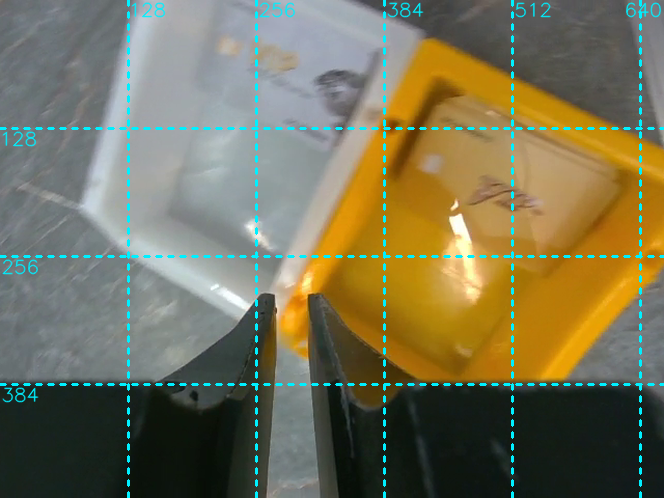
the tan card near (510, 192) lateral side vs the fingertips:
right
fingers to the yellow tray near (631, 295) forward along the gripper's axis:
1.4 centimeters
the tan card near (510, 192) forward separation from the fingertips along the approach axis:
7.4 centimeters
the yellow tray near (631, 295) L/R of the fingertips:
right
